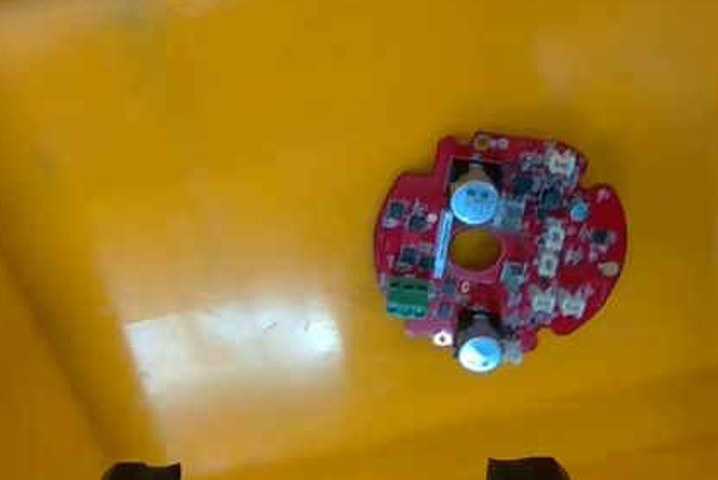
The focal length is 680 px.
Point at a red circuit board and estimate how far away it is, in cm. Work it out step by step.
Location: (560, 253)
Endpoints: (379, 215), (620, 271)
Size in pixels = sqrt((620 - 379)^2 + (271 - 215)^2) = 247 px
True size: about 9.1 cm
Depth = focal length * true size / size in pixels = 680 * 9.1 / 247 = 25.1 cm
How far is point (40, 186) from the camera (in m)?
0.24
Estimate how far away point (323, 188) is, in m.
0.24
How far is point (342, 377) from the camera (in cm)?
28.1
